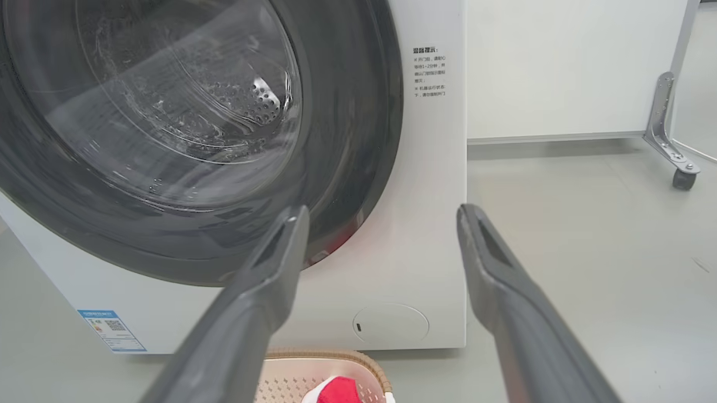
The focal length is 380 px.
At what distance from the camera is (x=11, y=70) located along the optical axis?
417 millimetres

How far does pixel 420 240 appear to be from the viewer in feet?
1.55

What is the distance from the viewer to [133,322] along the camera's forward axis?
0.62 metres

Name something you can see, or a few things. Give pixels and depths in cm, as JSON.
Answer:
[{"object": "basket", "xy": [303, 380], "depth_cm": 51.5}]

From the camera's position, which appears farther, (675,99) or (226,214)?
(675,99)

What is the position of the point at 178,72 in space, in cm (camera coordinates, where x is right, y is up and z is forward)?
(-19.6, 14.1, 43.4)

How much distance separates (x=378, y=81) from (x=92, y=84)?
330mm

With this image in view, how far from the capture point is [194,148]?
1.559 feet

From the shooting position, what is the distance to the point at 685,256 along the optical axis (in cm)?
70.2

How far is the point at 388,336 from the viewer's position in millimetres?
583

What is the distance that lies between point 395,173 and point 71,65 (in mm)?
370

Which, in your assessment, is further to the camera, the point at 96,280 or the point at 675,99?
the point at 675,99

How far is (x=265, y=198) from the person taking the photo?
0.45m

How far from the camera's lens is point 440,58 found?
1.156ft

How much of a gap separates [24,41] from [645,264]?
1.01 metres

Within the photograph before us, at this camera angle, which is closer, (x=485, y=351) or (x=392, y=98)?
(x=392, y=98)

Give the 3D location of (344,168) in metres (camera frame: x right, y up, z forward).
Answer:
(-0.015, 0.036, 0.404)

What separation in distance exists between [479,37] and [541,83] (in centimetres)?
20.5
